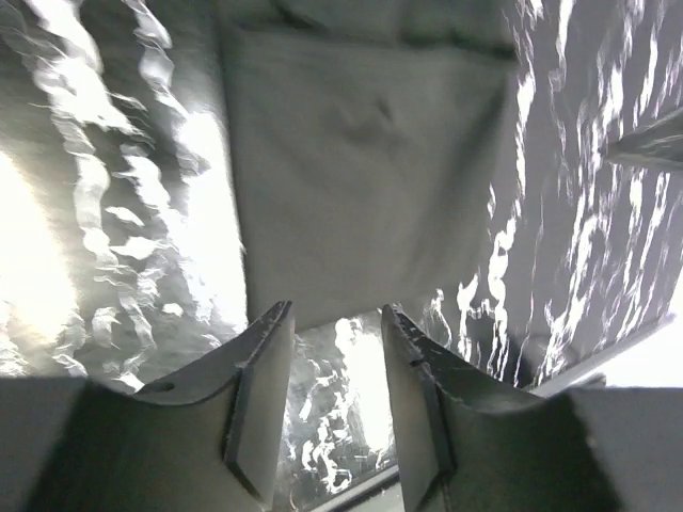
how far away is point (506, 396) from the camera in this shot Roughly 2.8 inches.
Please estimate how far point (241, 174) lies from point (506, 396). Roughly 8.7 inches.
What's the length of the vector from point (316, 340) to point (537, 408)? Roughly 11.9 inches.
what depth is point (537, 408) at Roughly 1.6 inches.
Farther one, point (316, 340) or point (222, 462)? Point (316, 340).
